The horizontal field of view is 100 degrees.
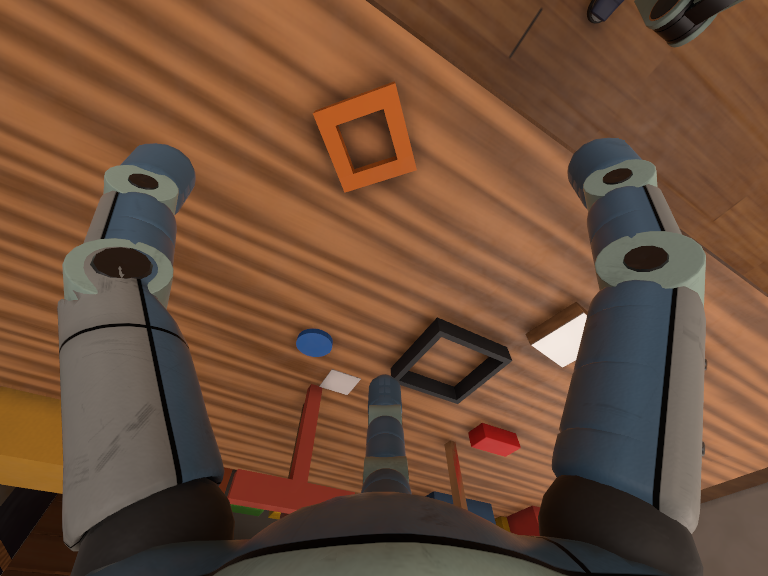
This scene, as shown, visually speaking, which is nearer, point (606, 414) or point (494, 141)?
point (606, 414)

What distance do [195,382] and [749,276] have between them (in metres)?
2.437

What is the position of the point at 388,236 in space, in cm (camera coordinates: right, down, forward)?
(0.7, -7.9, 50.0)

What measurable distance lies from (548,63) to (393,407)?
1320 millimetres

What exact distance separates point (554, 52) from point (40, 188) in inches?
52.85

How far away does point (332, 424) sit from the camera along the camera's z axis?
846 millimetres

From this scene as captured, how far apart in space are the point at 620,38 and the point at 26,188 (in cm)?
151.9

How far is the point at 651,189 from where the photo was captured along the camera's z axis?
0.079 meters

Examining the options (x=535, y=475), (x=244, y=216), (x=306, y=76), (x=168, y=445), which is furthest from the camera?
(x=535, y=475)

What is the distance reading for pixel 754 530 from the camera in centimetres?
320.9

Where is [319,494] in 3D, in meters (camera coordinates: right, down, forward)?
(-0.116, 0.371, 0.584)

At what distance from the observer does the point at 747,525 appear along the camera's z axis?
3.260 metres

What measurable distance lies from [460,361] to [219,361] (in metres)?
0.509

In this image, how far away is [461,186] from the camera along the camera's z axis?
452mm

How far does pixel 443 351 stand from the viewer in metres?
0.669

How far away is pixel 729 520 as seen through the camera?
11.078 ft

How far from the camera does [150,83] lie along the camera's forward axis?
1.223ft

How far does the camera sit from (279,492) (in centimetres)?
55.4

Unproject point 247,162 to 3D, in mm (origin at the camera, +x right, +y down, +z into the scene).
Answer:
(-180, -166, 429)

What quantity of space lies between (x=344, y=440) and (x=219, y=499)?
94.0 centimetres

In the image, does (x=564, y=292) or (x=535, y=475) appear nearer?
(x=564, y=292)

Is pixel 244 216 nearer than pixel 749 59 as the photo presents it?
Yes

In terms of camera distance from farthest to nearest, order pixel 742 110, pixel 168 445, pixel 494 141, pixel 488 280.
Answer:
pixel 742 110
pixel 488 280
pixel 494 141
pixel 168 445
